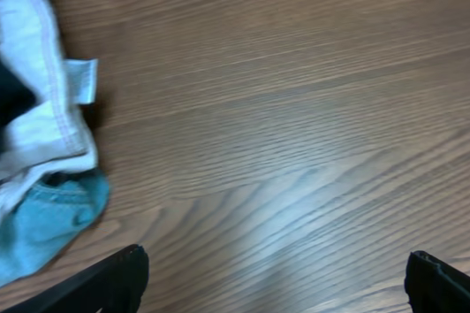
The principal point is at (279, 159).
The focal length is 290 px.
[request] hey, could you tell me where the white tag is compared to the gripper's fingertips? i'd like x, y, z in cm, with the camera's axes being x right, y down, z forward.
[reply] (-15.9, -10.6, 13.3)
